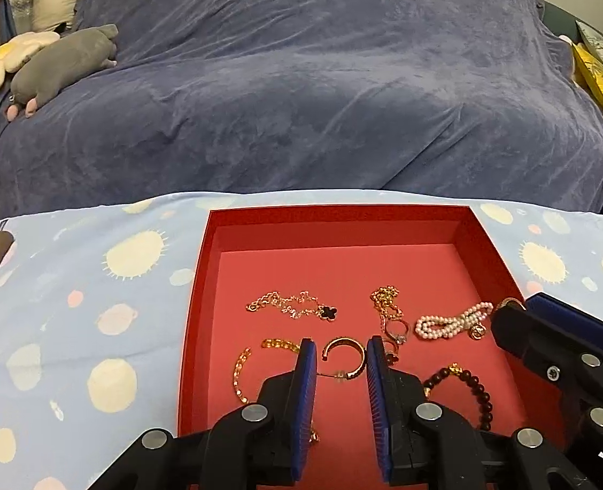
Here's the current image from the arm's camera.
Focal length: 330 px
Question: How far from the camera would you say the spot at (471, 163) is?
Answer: I'd say 762 mm.

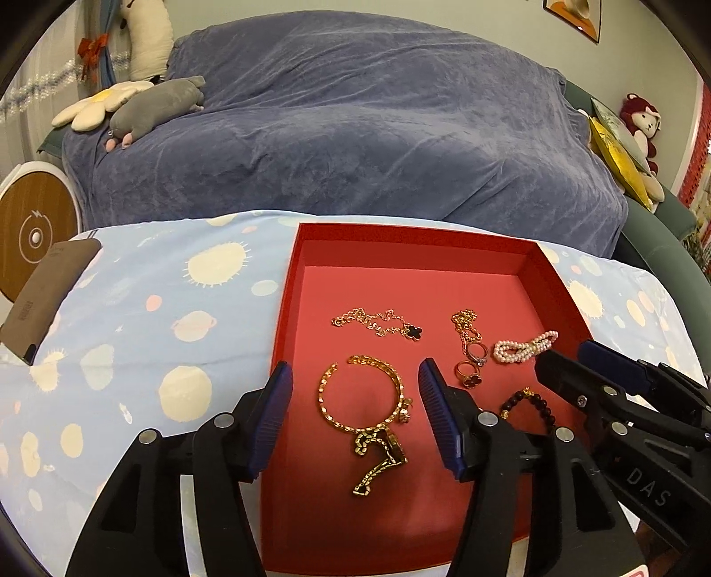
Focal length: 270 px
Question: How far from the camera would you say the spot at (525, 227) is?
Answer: I'd say 728 mm.

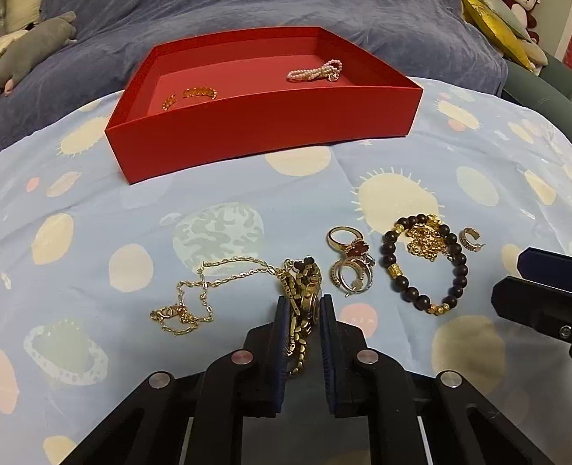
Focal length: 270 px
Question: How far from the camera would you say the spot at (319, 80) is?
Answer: I'd say 284 mm.

